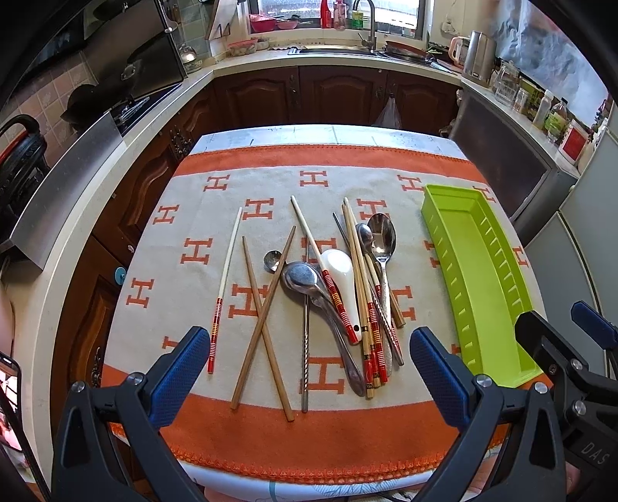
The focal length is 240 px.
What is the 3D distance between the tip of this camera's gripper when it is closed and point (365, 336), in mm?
129

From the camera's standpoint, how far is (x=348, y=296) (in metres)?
0.257

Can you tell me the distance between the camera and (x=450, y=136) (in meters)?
0.873

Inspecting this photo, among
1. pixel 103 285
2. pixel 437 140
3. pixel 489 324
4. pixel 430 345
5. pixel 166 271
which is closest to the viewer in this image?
pixel 430 345

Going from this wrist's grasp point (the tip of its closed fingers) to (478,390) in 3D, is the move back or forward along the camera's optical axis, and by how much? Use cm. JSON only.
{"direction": "back", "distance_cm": 7.3}

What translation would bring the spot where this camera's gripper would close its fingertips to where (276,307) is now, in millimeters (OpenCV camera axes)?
(-36, 17, 139)

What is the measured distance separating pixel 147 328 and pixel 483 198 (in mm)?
538

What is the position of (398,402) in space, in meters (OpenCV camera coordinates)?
(0.096, 0.148, 0.205)

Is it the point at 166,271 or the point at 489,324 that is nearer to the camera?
the point at 489,324

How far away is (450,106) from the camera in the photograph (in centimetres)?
78.4

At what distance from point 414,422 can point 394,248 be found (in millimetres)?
213

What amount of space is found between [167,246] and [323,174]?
28.4cm

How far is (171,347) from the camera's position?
24.2cm

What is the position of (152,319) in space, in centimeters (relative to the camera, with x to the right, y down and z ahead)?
(-20.5, 7.6, 26.0)

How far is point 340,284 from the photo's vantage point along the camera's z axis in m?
0.263

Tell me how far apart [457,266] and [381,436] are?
209 mm

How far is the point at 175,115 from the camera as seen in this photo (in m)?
0.516

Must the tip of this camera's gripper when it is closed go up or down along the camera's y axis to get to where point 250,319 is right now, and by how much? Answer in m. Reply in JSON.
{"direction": "down", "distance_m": 0.031}

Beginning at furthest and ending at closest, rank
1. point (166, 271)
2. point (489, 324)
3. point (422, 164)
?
point (422, 164)
point (166, 271)
point (489, 324)

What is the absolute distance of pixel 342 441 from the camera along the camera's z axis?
0.188m

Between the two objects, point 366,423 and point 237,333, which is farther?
point 237,333

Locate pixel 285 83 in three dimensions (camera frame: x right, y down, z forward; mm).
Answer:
(-90, -725, 763)

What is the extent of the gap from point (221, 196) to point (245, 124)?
2.489ft

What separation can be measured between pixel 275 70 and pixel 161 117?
0.540 meters

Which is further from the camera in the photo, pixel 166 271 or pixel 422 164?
pixel 422 164

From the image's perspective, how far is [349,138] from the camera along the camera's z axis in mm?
465

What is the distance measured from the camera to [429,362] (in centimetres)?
8.6
